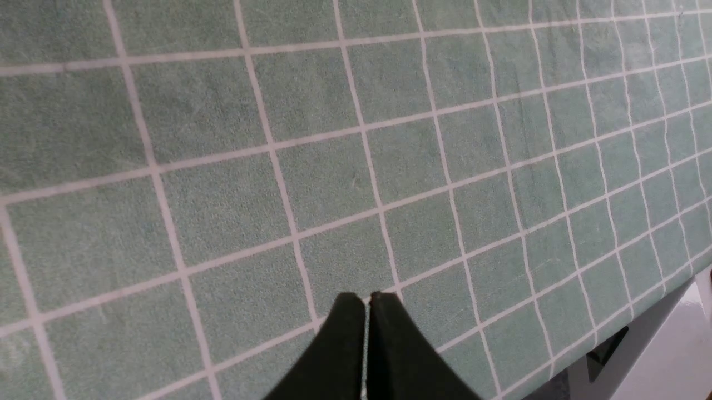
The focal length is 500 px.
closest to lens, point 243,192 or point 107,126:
Point 107,126
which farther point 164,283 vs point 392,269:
Point 392,269
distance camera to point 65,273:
0.17 meters
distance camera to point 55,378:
0.17 meters
